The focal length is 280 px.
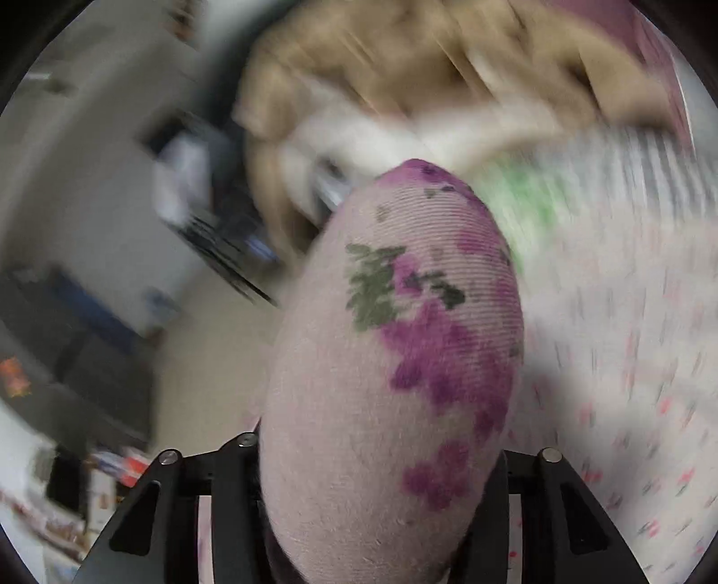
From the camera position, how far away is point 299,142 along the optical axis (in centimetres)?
44.0

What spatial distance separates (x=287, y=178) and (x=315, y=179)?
0.285 ft

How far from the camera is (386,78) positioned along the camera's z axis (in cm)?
36.6

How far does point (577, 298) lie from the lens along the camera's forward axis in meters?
0.132

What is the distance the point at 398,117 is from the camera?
0.347 meters

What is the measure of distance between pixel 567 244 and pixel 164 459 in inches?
9.12

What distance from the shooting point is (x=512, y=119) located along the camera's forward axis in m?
0.231

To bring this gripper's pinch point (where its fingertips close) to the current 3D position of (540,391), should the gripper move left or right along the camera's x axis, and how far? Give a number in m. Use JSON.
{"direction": "right", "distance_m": 0.107}

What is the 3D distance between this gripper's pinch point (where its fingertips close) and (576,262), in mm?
152

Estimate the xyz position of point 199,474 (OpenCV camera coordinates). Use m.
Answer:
(-0.050, 0.051, 0.063)

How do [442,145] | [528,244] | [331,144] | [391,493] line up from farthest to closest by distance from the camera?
1. [331,144]
2. [442,145]
3. [528,244]
4. [391,493]

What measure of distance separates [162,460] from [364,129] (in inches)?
17.85

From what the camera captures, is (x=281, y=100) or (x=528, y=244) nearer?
(x=528, y=244)

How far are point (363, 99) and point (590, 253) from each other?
452 mm

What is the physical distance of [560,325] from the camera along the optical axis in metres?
0.139

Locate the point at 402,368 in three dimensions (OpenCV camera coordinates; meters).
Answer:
(0.008, 0.011, 0.052)

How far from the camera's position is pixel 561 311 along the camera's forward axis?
14.0 cm

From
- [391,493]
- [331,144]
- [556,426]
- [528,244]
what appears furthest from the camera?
[331,144]

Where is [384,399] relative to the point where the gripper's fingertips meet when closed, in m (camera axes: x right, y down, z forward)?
(0.004, -0.019, -0.078)

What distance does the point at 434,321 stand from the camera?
0.172 ft

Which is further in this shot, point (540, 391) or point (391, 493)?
point (540, 391)

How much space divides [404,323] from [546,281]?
149mm

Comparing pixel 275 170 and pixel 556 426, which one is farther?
pixel 275 170

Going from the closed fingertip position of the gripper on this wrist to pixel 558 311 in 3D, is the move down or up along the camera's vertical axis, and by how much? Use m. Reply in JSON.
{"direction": "up", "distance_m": 0.036}

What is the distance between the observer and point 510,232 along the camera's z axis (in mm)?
173

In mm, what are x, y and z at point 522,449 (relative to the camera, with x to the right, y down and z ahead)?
(94, 80, 124)

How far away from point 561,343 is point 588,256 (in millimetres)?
58
